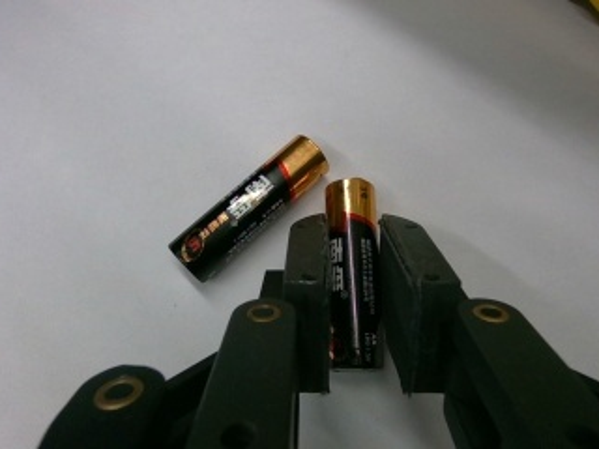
What's the range from the camera to point (116, 130)?
=> 139 mm.
Along the viewing direction, how far away is point (500, 285)?
=> 105 mm.
How far is point (556, 86) from where the picture was taken?
=> 129 mm.
What's the range from the camera to point (6, 294)?
=> 119 mm.
How distant is point (116, 130) from point (455, 253)?
=> 115 mm.
Of point (189, 231) and point (455, 365), which lies nearer to the camera?
=> Point (455, 365).
200 mm: is point (455, 253) farther than that from the camera?
=> No.
